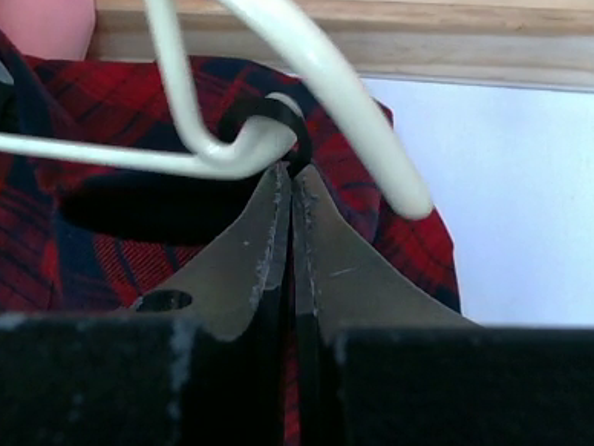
Q: Say how far point (x=440, y=161) is from point (x=98, y=3). Use inches.
A: About 11.2 inches
Q: Say how far point (x=470, y=134) is from point (x=450, y=147). Use inches.
A: About 0.7 inches
Q: Say how far point (x=137, y=57) is from point (x=487, y=431). Use inches.
A: About 19.1 inches
Q: Estimate the distance from the camera to point (x=574, y=235). Use inches.
A: About 13.4 inches
Q: From where the camera stands, is point (x=137, y=57) or point (x=470, y=134) closer?
A: Point (x=470, y=134)
Q: Point (x=98, y=3) is how far from the camera? Use inches.
A: About 17.7 inches
Q: Which has the lower depth value, point (x=450, y=147) or point (x=487, y=431)?
A: Point (x=487, y=431)
